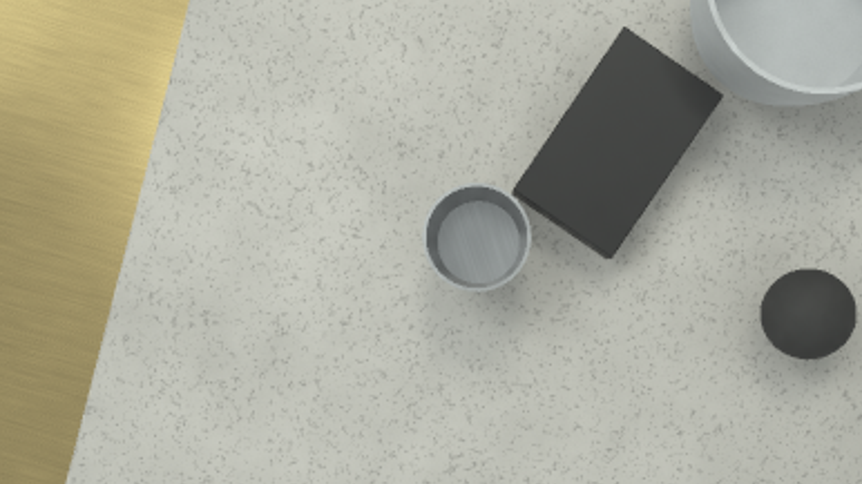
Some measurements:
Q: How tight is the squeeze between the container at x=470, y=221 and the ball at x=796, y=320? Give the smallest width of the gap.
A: 4 in
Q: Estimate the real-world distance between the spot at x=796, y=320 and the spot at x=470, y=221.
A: 6 in
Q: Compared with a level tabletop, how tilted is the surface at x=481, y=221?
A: 0 deg
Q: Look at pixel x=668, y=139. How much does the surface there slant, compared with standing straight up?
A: 90 deg
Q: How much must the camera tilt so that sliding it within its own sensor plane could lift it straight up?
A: 85 deg
